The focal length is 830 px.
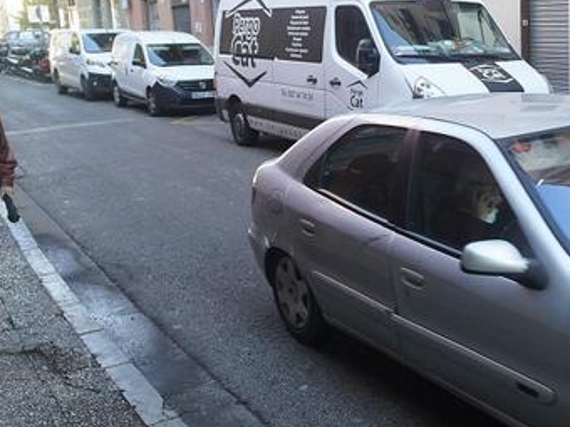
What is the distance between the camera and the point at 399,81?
9.30 m

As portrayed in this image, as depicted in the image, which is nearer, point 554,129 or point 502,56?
point 554,129

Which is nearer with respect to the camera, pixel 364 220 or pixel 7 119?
pixel 364 220

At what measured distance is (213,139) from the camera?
14.1 m

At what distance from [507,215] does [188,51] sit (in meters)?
16.2

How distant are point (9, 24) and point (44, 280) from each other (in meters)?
85.5

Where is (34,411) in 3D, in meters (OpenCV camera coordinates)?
(-1.21, 0.99, 4.58)

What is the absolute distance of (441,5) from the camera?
1035 centimetres

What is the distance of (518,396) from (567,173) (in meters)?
0.96

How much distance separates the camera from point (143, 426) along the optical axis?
4.30m

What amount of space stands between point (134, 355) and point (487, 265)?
2819 millimetres

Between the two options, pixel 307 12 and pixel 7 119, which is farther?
pixel 7 119

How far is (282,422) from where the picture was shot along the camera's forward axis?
423 centimetres

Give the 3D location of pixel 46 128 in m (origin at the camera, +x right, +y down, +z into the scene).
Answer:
(-4.33, -1.62, 16.88)

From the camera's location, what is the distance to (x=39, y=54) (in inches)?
1273

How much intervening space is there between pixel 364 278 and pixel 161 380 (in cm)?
140

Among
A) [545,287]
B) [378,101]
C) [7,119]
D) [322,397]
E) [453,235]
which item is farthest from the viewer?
[7,119]

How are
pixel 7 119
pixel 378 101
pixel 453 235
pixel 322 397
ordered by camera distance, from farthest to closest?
pixel 7 119
pixel 378 101
pixel 322 397
pixel 453 235

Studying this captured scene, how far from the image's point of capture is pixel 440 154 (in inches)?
151

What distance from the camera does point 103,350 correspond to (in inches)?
211

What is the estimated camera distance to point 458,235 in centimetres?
360

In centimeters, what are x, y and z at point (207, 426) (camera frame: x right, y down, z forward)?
(-36, 105, 430)

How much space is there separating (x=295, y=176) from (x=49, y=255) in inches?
133
